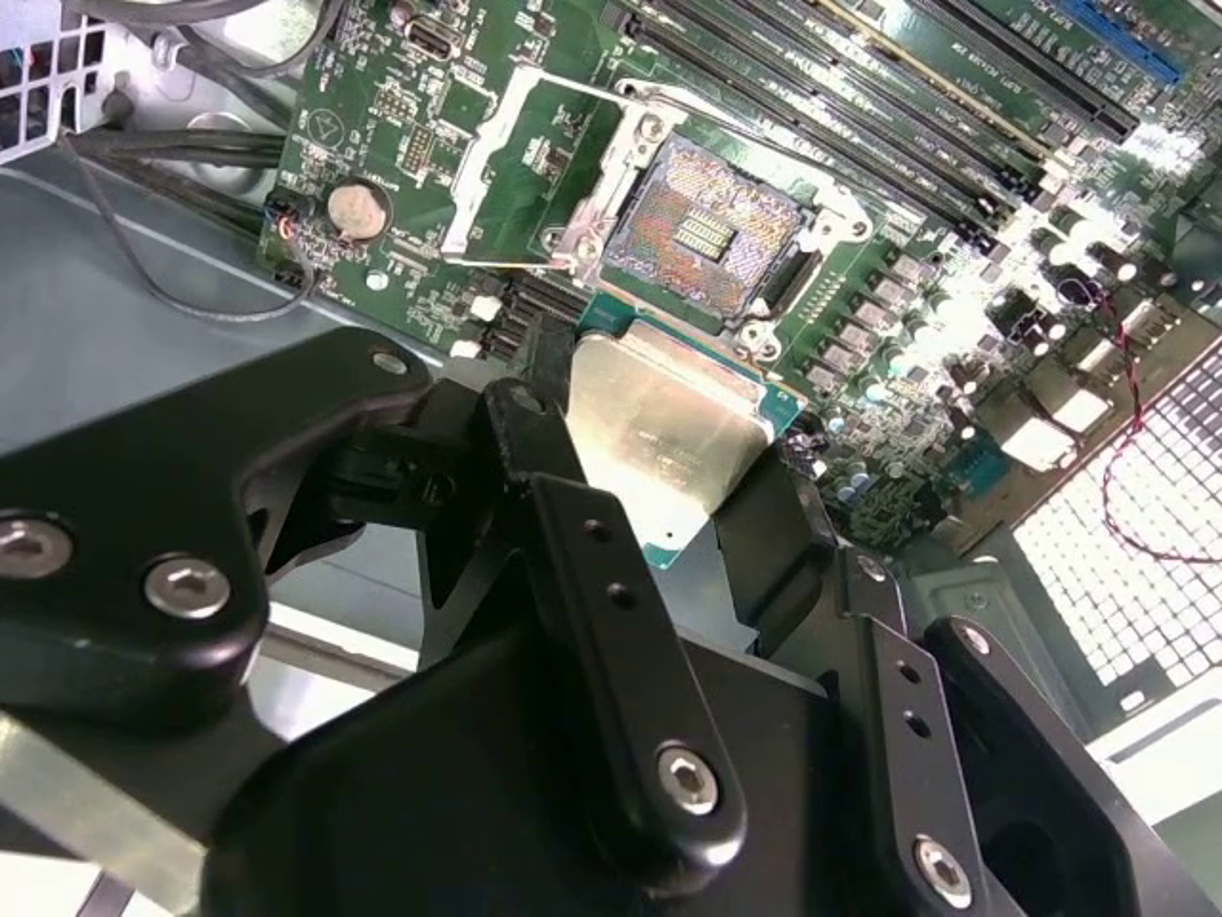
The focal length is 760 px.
Operator: Any idea how wide the chip seen at [707, 230] is?
Robot: About 5.6 centimeters.
Operator: From where this photo was taken, how far away is the chip seen at [707, 230]?
Robot: About 26.8 centimeters.
